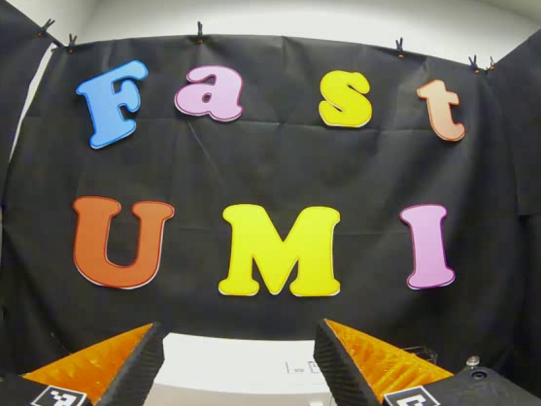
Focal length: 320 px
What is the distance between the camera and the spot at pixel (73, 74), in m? 0.891 m
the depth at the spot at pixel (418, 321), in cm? 80.3 cm
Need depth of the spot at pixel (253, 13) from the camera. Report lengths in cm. 138.0 cm
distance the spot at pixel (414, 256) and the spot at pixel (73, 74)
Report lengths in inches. 53.8 in
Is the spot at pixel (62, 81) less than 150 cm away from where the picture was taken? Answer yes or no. yes
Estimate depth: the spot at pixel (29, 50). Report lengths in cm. 74.5 cm
